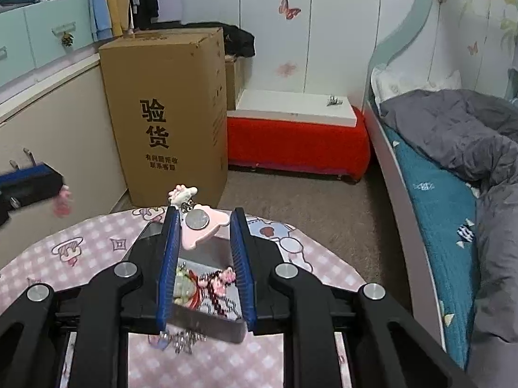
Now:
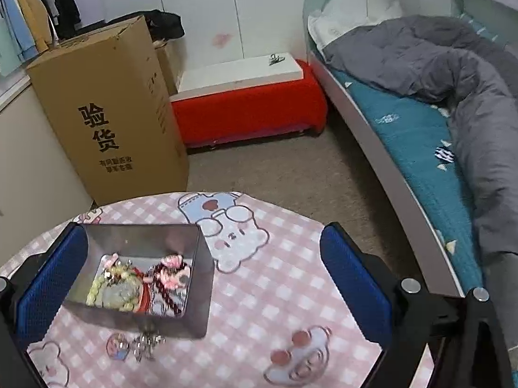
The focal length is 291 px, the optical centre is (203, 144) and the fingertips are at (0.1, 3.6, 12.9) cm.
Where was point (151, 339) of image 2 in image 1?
[193, 336]
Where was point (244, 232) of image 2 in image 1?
[292, 262]
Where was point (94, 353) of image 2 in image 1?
[135, 338]
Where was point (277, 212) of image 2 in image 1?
[322, 251]
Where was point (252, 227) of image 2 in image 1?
[300, 259]
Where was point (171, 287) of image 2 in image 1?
[221, 294]
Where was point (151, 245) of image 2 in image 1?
[209, 254]
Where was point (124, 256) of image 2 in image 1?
[181, 257]
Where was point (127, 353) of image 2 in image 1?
[168, 343]
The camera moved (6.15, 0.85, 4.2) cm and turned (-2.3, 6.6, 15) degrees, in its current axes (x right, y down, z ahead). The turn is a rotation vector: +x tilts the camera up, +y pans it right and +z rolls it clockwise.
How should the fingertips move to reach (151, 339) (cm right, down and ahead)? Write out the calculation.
Match in image 1: (193, 336)
Lens distortion: too large to triangulate
Estimated depth ≈ 23.1 cm
Right of the camera ≈ -5.0 cm
Down from the camera ≈ 18.9 cm
Offset = (right, down, depth) - fingertips = (-5.0, 18.9, 23.1) - (0.1, 3.6, 12.9) = (-5.1, 15.3, 10.2) cm
Would closing now pinch that exact spot? no
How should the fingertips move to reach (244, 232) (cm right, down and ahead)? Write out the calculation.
Match in image 1: (292, 262)
Lens distortion: too large to triangulate
Estimated depth ≈ 31.2 cm
Right of the camera ≈ 4.6 cm
Down from the camera ≈ 9.8 cm
Offset = (right, down, depth) - fingertips = (4.6, 9.8, 31.2) - (0.1, 3.6, 12.9) = (4.5, 6.2, 18.3) cm
Would closing now pinch that exact spot? no
